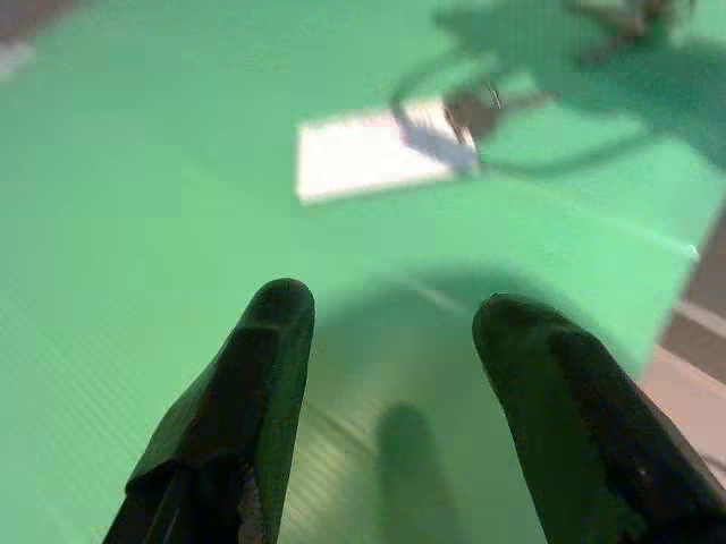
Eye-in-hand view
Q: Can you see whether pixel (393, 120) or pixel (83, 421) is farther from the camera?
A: Pixel (393, 120).
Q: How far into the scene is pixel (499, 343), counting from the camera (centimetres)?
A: 9.1 cm.
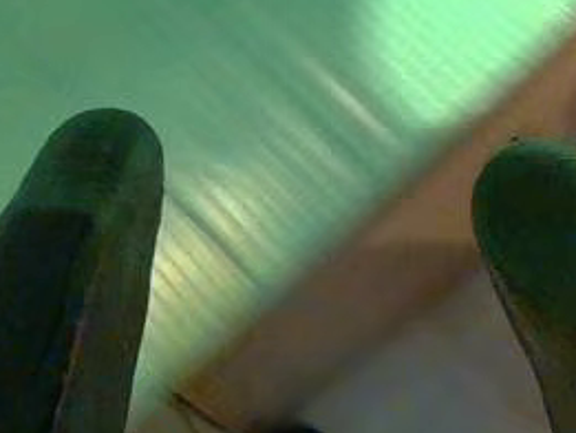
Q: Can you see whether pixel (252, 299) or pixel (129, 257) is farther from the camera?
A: Pixel (252, 299).
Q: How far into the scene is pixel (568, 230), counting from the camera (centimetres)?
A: 8.5 cm.
